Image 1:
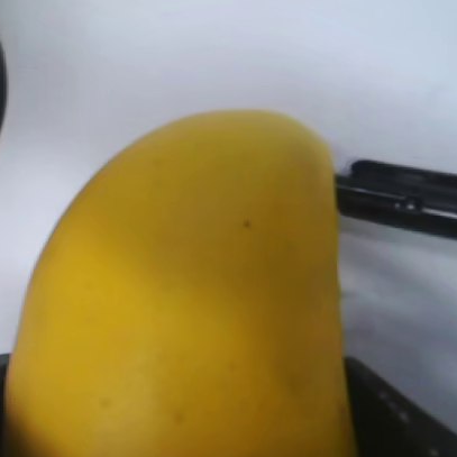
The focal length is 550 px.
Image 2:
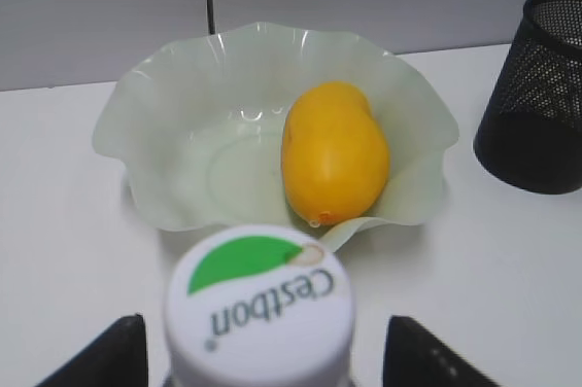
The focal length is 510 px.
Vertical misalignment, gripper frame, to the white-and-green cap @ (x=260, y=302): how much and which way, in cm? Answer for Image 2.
up 3.2 cm
